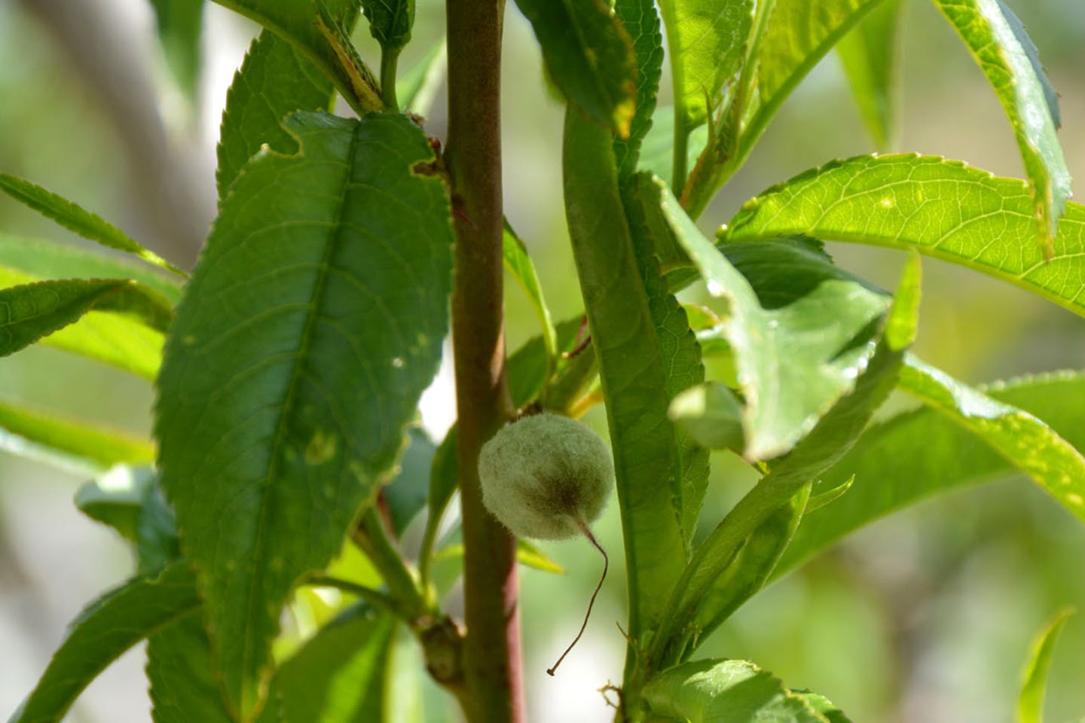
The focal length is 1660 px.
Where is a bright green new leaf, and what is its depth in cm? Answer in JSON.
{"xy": [267, 104], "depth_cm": 26.3}
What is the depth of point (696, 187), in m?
0.258
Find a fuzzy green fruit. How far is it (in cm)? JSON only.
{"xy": [546, 476], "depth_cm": 23.7}
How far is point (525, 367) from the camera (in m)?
0.300
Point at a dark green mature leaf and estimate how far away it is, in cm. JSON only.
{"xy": [784, 328], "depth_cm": 20.2}
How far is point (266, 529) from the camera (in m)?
0.200
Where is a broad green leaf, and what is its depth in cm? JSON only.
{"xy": [628, 369], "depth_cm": 23.8}
